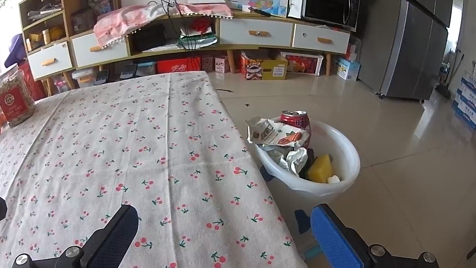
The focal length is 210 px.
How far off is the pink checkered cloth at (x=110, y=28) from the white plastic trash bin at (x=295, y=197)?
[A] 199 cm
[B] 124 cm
[B] 124 cm
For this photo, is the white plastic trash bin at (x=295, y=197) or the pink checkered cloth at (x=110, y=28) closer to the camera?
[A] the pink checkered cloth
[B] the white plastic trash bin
[B] the white plastic trash bin
